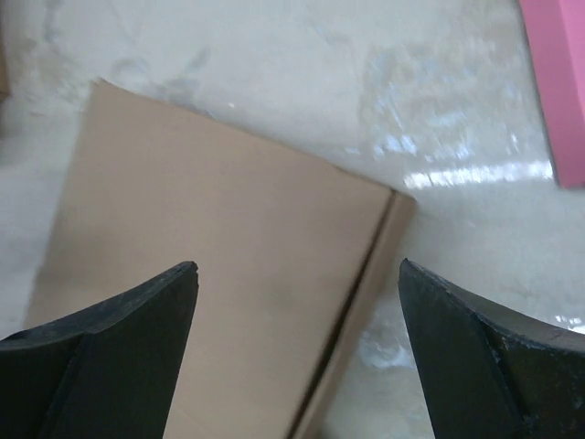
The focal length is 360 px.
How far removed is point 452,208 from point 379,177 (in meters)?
0.05

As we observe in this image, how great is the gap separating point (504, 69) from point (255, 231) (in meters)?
0.18

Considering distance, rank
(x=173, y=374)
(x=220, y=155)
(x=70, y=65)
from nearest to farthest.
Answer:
(x=173, y=374)
(x=220, y=155)
(x=70, y=65)

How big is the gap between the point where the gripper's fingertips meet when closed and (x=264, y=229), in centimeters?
7.3

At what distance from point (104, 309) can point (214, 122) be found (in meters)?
0.17

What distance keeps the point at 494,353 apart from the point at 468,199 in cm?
17.3

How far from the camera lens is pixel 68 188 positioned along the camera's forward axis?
0.29 metres

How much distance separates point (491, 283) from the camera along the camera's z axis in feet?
0.73

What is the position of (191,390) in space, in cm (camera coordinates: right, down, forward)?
(-7.2, 11.0, 23.8)

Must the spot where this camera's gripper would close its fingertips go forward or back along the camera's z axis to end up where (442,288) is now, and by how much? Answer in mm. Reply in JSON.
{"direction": "back", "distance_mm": 41}

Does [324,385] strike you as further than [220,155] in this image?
No

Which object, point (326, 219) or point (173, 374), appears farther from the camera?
point (326, 219)

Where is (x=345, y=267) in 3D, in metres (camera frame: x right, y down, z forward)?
(0.025, 0.023, 0.196)

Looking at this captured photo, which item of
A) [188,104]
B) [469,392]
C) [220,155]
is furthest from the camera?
[188,104]

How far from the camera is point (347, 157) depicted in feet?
0.86

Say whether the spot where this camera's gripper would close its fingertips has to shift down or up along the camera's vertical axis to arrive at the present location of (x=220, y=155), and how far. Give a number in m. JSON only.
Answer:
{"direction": "up", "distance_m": 0.063}

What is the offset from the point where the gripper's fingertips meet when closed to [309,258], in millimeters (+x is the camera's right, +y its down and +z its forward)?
(7, 1, 56)

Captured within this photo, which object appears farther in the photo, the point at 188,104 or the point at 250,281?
the point at 188,104

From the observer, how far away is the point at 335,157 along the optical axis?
0.27 meters

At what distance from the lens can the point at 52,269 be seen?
302 millimetres

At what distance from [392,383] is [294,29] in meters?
0.28

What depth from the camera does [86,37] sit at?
38.9 centimetres

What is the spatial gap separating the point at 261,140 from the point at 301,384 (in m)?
0.14

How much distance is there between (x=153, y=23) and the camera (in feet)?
1.14

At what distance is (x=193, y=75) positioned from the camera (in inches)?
12.78

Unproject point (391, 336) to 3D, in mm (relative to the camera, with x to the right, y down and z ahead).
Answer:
(63, 77, 247)

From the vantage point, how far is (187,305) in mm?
135
